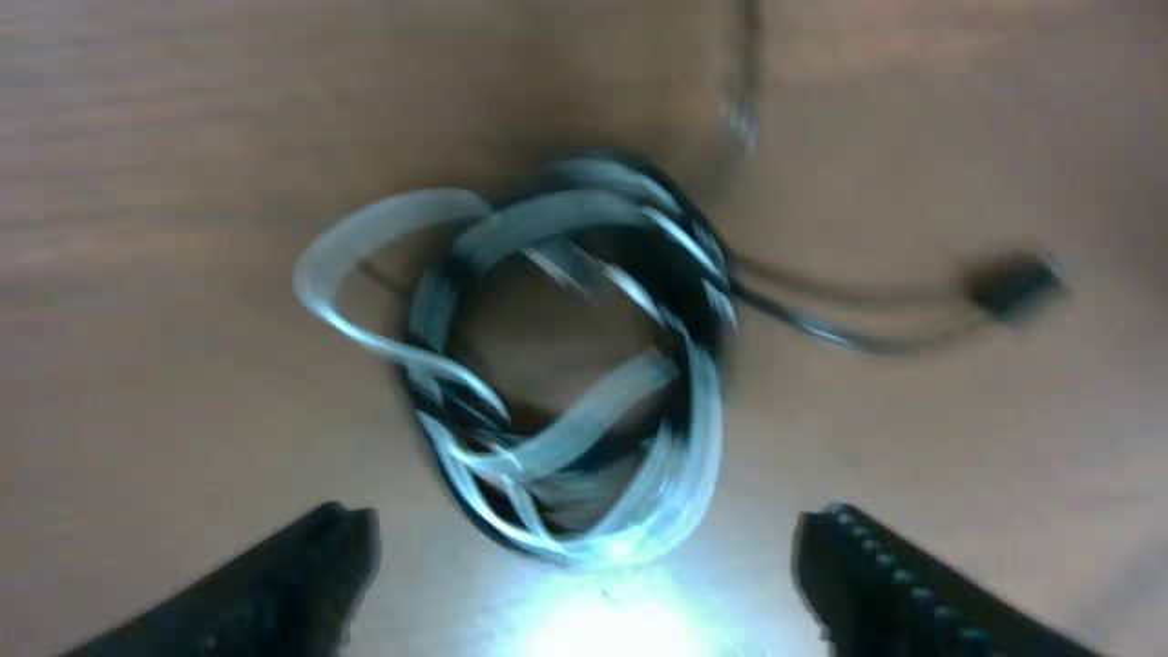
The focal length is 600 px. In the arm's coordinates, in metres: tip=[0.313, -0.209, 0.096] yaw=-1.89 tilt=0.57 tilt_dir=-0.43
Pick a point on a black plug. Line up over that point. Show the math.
Black plug: pixel (1015, 285)
Spot straight below the gripper: (562, 463)
Error right in the picture ≈ 0.161 m
Error up in the picture ≈ 0.063 m
Picture right, in the arm's axes = (cos(yaw), sin(yaw)) = (cos(-1.89), sin(-1.89)) = (-0.314, -0.949)
Picture up, in the arm's axes = (-sin(yaw), cos(yaw)) = (0.949, -0.314)
Move = error right × picture right + error up × picture up = 0.161 × (-0.314, -0.949) + 0.063 × (0.949, -0.314) = (0.009, -0.173) m
New position = tip + move = (0.313, -0.209) + (0.009, -0.173) = (0.322, -0.382) m
Distance to move = √(0.009² + (-0.173)²) = 0.173 m
Lined up before the move (within 0.02 m)? 0.173 ≥ 0.02, so no
